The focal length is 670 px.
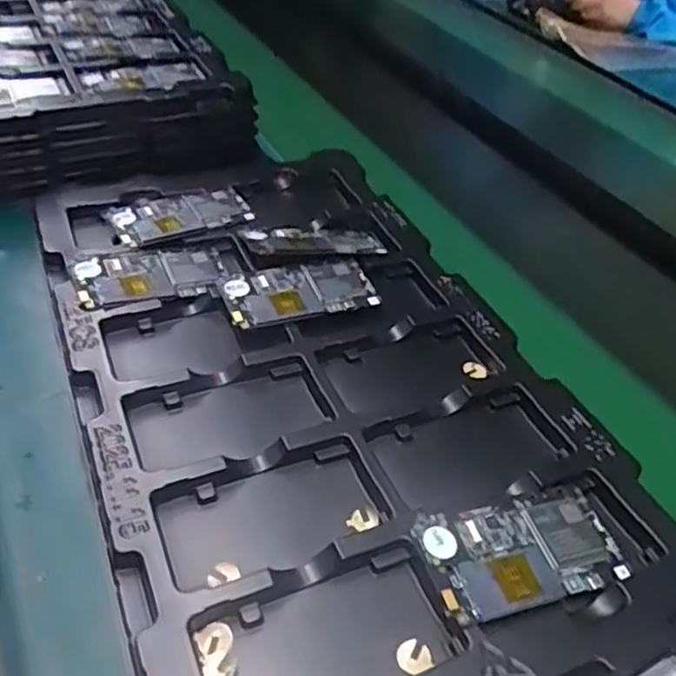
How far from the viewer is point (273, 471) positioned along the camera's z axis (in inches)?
16.90

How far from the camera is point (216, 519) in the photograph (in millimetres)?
401

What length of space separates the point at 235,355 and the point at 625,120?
1.189m

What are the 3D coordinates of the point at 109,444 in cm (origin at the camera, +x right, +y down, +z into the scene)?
(-14.3, 6.7, 41.6)

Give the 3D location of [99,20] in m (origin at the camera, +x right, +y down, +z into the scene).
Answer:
(-0.294, -0.392, 0.821)

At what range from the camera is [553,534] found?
0.400 metres

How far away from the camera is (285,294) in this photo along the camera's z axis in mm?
545

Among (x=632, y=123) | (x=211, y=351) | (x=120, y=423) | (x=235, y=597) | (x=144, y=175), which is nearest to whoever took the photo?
(x=235, y=597)

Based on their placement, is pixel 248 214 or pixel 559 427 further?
pixel 248 214

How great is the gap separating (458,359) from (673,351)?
67.2 cm

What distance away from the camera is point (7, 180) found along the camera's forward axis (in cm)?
63.2

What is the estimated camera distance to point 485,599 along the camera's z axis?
360mm

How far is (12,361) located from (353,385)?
0.251 m

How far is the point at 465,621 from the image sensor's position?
352 mm

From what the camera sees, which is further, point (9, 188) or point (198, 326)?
point (9, 188)

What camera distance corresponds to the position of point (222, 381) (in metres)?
0.483

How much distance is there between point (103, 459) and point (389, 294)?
274 millimetres

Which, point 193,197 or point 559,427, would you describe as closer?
point 559,427

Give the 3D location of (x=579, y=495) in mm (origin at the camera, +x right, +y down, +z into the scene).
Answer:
(154, 100, 422)

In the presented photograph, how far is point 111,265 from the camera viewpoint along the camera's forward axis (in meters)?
0.544

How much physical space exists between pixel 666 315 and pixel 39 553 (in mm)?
970

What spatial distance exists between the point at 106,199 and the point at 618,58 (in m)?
0.974

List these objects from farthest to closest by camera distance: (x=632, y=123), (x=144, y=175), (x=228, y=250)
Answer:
(x=632, y=123)
(x=144, y=175)
(x=228, y=250)
